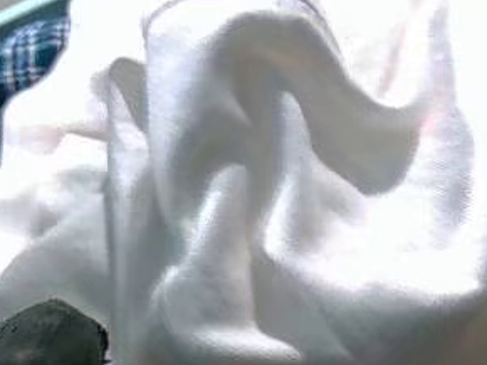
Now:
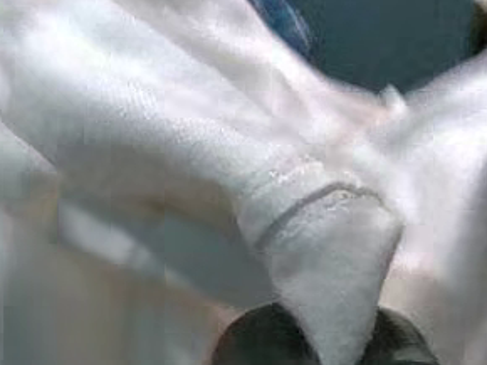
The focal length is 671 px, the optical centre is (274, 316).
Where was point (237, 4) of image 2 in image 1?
out of view
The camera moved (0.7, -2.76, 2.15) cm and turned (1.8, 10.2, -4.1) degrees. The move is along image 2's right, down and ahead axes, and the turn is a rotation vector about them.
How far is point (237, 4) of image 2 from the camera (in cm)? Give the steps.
Match in image 1: out of view, so can't triangulate
Estimated depth ≈ 23.2 cm
